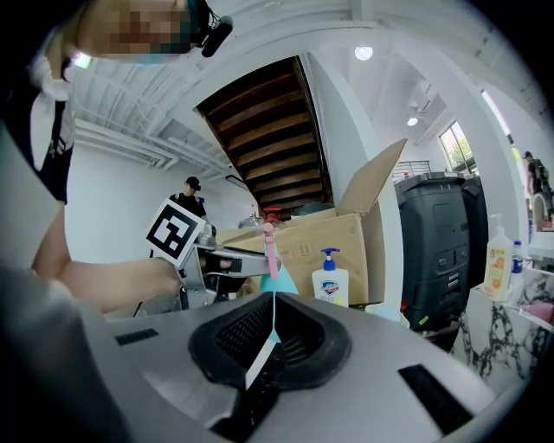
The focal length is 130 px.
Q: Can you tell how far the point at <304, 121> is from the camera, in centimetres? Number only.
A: 125.3
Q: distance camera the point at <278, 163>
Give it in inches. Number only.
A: 70.1
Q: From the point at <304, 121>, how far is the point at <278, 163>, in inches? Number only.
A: 26.4
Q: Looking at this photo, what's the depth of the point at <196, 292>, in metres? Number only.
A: 0.146
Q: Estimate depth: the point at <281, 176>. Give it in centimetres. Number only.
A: 198.8
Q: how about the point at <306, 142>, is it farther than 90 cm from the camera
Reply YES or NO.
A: YES.
